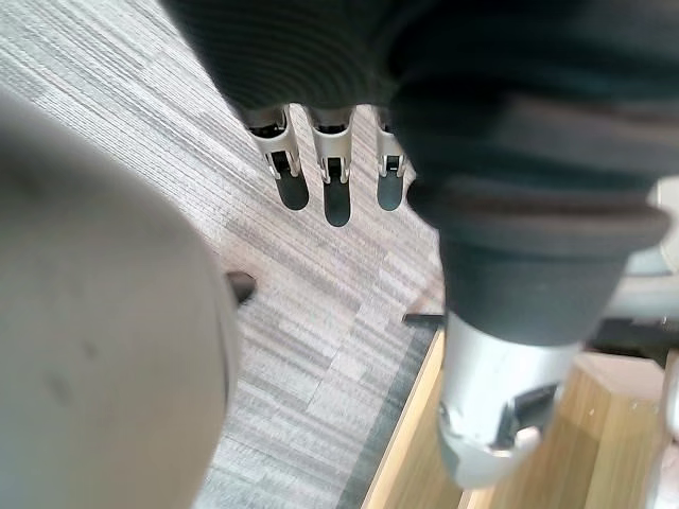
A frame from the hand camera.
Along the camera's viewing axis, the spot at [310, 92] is 74 millimetres out.
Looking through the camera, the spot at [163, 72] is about 534 millimetres away.
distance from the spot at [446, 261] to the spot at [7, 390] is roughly 151 millimetres
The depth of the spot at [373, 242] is 678 millimetres.
